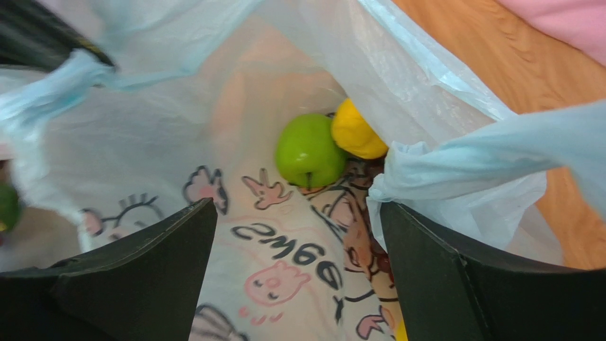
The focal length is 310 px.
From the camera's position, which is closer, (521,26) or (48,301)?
(48,301)

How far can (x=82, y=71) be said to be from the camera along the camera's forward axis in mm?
119

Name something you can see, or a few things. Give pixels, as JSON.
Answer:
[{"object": "lemon", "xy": [355, 129]}, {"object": "green apple", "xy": [307, 150]}]

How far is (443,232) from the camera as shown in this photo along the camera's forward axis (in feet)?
0.319

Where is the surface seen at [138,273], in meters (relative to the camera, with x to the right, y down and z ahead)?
(-0.042, 0.027, 0.080)

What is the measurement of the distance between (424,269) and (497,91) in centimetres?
30.0

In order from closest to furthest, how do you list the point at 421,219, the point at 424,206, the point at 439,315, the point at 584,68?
the point at 439,315 < the point at 421,219 < the point at 424,206 < the point at 584,68

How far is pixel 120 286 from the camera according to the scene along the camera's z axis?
0.072m

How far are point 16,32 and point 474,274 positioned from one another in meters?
0.164

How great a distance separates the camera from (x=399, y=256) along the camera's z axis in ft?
0.397

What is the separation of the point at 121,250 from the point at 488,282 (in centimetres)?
9.1

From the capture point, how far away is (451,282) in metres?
0.080

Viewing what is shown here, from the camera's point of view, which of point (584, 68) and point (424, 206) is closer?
point (424, 206)

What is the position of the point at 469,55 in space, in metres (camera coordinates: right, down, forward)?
(0.187, -0.125, 0.332)

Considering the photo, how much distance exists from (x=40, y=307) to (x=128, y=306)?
0.081 ft

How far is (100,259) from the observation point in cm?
7.5

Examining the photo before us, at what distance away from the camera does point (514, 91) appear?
0.312 metres

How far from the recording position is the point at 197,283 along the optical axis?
0.123m
